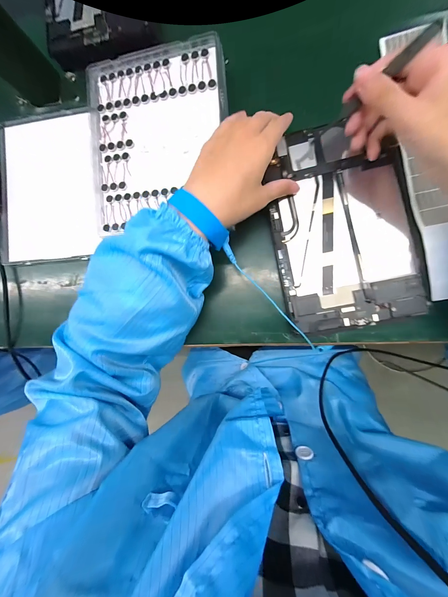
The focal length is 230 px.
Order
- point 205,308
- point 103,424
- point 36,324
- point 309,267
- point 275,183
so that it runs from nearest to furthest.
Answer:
point 103,424 < point 275,183 < point 309,267 < point 205,308 < point 36,324

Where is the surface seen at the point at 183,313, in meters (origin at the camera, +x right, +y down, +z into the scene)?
(-0.043, 0.015, 0.244)

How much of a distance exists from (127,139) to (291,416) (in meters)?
0.445

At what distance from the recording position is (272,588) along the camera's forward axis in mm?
179

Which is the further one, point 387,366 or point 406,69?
point 387,366

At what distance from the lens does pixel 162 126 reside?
0.905 ft

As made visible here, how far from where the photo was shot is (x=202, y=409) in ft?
1.031

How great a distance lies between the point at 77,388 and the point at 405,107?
392mm

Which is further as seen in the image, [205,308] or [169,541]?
[205,308]

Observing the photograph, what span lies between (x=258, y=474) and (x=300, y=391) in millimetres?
216

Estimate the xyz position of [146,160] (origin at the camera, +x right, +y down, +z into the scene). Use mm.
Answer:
(-94, -166, 278)

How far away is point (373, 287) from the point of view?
258mm

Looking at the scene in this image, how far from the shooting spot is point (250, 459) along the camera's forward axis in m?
0.194

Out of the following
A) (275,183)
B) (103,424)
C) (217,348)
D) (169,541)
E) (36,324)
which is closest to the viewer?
(169,541)

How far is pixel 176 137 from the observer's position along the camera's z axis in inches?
10.70

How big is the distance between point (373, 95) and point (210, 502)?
355 millimetres

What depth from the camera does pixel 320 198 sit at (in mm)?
272

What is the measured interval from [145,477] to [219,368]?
271mm

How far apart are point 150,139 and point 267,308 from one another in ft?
0.820

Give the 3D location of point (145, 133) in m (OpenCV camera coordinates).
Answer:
(-0.095, -0.200, 0.280)

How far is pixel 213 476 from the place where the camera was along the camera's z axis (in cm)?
17.7

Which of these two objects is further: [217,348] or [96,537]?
[217,348]

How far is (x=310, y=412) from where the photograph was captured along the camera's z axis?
347 millimetres
